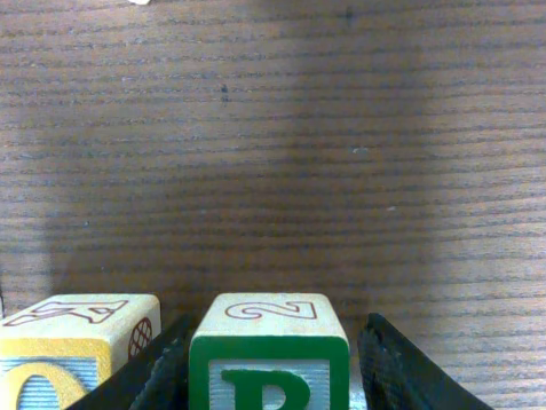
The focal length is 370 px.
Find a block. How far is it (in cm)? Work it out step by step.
Location: (268, 357)
Edge pixels: (190, 351), (348, 351)
Span in the image = 348 - 190 = 158 px
Real span ≈ 3.0 cm
Depth = focal length * real span / span in the image = 370 * 3.0 / 158 = 7.0 cm
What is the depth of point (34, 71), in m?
0.096
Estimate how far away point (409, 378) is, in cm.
6.3
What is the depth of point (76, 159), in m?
0.097
